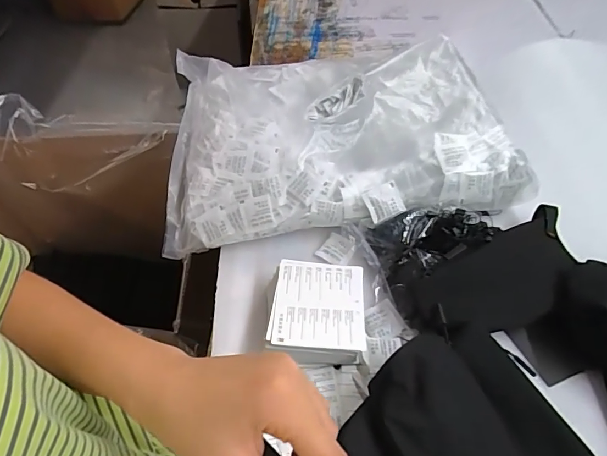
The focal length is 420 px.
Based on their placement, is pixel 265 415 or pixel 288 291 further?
pixel 288 291

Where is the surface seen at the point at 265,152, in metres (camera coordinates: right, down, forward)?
(-0.049, -0.095, 0.532)

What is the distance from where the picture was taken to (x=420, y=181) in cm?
52.8

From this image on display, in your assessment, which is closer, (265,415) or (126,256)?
(265,415)

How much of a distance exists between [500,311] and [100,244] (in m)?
1.000

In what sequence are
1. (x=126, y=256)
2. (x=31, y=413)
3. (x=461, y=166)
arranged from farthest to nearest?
(x=126, y=256) > (x=461, y=166) > (x=31, y=413)

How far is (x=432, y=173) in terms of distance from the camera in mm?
530

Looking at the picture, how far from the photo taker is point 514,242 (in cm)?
49.9

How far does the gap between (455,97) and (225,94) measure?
12.90 inches

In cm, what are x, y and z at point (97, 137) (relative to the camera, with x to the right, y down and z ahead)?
(-46.4, -20.4, 92.4)

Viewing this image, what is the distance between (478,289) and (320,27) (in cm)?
72.9

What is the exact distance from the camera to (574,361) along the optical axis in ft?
1.469

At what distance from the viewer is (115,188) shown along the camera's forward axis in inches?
39.95

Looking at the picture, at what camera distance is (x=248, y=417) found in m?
0.202

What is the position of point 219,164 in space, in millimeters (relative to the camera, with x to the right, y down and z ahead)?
(-110, -82, 543)

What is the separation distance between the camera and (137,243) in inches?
44.00

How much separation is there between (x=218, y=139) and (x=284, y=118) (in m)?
0.093

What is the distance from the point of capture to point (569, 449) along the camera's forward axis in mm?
370

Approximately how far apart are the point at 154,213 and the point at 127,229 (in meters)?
0.093

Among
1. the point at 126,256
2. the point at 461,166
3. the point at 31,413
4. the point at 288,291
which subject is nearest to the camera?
the point at 31,413

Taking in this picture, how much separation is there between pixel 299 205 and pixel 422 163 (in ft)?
0.538

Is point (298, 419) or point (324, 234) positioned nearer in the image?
point (298, 419)

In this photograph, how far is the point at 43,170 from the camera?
909mm
